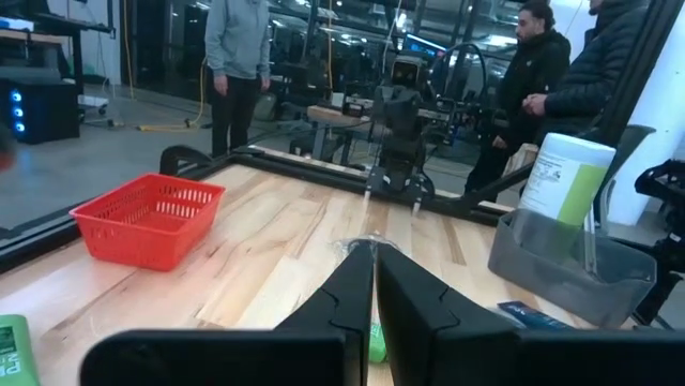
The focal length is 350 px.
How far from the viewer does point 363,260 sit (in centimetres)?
9.2

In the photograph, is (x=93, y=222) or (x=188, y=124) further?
(x=188, y=124)

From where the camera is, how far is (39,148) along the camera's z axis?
2942mm

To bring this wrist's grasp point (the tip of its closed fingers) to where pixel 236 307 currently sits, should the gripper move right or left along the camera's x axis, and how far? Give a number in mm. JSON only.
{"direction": "left", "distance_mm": 122}

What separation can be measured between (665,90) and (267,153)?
404.1 centimetres

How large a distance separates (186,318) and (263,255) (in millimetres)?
141

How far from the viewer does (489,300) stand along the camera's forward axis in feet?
1.525

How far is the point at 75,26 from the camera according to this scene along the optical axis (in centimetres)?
343.9

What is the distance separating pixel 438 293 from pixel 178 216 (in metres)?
0.500

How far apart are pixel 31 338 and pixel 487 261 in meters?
0.577

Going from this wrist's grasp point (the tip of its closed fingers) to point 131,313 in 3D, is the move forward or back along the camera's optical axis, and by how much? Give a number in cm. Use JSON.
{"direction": "forward", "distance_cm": 21.0}

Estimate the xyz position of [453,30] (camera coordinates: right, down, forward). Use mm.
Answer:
(1249, -1914, 3967)

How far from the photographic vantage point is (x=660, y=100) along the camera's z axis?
3.245 meters

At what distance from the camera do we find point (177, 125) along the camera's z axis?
4.496 m

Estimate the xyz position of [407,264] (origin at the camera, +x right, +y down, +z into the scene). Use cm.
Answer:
(1.6, 1.7, 8.7)

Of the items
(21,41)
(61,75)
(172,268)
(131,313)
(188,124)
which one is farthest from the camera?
(188,124)

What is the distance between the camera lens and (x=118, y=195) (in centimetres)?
42.8

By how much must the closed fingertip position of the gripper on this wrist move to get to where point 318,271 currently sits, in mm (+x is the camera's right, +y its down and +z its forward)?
(-44, 77, 337)

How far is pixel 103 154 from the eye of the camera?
121.87 inches

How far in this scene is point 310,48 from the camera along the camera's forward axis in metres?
4.148

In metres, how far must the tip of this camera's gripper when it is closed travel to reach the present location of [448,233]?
0.581

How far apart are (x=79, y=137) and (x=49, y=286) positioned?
3.922 metres

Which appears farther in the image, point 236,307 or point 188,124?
point 188,124

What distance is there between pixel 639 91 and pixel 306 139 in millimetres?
2362

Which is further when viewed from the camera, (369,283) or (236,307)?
(236,307)

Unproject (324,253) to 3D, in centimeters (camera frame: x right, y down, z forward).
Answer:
(-2.8, 8.0, 49.4)

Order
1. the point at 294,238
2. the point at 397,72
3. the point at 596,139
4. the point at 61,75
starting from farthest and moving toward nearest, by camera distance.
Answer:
the point at 61,75 → the point at 596,139 → the point at 397,72 → the point at 294,238
